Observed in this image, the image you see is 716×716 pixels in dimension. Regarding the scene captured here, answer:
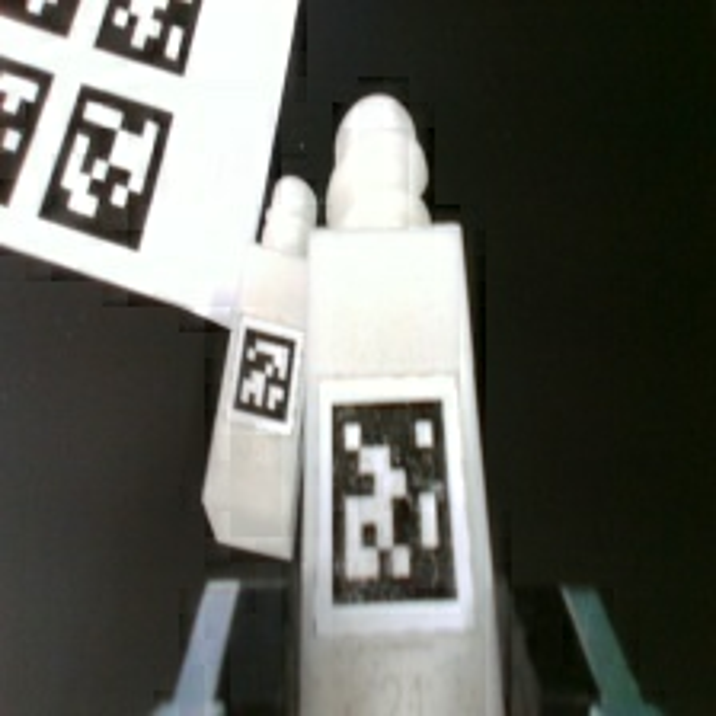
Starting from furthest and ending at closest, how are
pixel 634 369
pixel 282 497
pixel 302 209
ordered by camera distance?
pixel 634 369
pixel 302 209
pixel 282 497

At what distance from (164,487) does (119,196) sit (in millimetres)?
79

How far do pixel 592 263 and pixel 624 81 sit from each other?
0.239 feet

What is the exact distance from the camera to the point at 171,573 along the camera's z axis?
0.606 feet

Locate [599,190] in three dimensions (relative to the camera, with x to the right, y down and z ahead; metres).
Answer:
(0.117, -0.045, 0.251)

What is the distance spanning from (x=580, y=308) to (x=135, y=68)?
0.217 meters

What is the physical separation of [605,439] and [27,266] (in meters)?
0.246

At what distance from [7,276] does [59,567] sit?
0.075m

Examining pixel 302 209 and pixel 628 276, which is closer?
pixel 302 209

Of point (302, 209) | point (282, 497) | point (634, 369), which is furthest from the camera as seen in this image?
point (634, 369)

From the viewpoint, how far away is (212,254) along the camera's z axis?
0.218m

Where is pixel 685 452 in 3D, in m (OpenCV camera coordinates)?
(0.140, 0.024, 0.219)

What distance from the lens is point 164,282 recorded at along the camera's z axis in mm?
213

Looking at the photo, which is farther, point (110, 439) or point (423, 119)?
point (423, 119)

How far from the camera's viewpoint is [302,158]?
0.778 feet

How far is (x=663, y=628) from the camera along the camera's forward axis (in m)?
0.200

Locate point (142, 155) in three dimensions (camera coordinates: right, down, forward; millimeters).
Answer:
(-99, -50, 227)

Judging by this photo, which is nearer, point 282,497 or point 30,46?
point 282,497

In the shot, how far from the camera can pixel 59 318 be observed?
0.205 meters

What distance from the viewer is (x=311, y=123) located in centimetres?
24.3

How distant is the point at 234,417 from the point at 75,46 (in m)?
0.147

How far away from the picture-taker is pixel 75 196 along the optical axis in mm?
218

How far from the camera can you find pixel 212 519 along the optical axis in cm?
18.1
